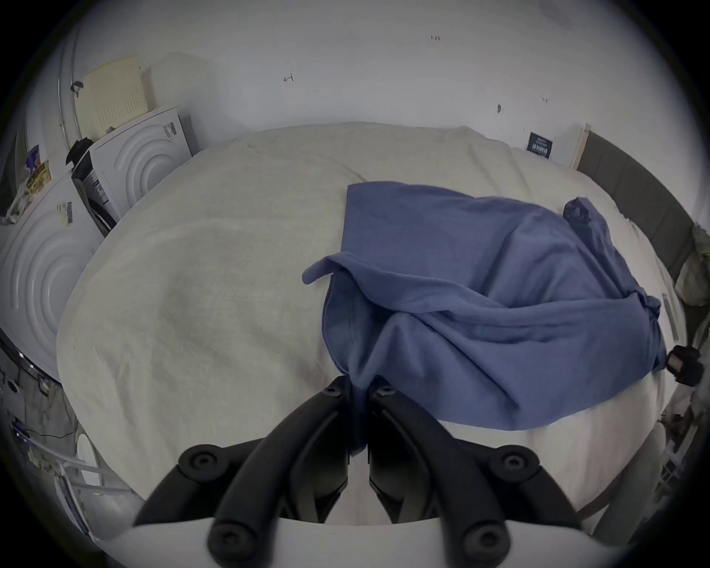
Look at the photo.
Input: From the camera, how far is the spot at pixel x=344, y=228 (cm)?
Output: 24.2 cm.
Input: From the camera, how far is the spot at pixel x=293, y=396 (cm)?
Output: 13.7 cm.
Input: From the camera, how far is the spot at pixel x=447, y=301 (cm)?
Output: 14.2 cm.
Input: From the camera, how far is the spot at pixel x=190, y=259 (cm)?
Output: 22.6 cm.
